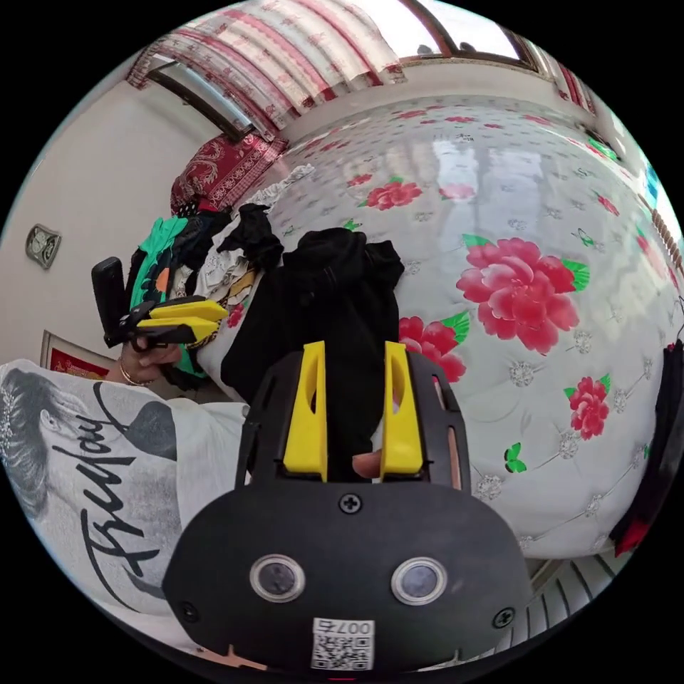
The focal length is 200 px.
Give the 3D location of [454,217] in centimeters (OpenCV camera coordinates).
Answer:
(22.6, -25.9, 30.9)

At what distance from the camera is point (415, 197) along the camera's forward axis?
1.229ft

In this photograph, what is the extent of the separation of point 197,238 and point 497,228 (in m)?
1.073

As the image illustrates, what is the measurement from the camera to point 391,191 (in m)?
0.417

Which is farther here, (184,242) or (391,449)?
(184,242)

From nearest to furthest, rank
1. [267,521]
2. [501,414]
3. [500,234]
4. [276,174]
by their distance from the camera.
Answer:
[267,521], [501,414], [500,234], [276,174]

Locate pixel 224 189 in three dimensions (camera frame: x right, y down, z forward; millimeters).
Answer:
(-951, -1302, 1168)

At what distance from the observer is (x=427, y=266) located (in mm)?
305

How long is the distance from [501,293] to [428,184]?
35.7 centimetres

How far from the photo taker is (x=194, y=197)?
1.092m

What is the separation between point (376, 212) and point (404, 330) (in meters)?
0.320

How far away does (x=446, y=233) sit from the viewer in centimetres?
30.7

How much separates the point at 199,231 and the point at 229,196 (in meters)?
0.938

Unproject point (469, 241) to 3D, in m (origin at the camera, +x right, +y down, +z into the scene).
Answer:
(0.229, -0.188, 0.281)

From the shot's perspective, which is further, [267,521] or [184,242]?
[184,242]

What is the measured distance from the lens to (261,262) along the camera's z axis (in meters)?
0.510

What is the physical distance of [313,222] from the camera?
1.692 feet

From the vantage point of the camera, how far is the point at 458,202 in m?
0.316

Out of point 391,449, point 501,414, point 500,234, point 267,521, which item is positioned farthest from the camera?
point 500,234

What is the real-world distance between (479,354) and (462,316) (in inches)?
2.37

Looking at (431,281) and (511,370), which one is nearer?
(511,370)

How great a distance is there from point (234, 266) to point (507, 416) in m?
0.743

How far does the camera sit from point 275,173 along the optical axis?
109.2cm
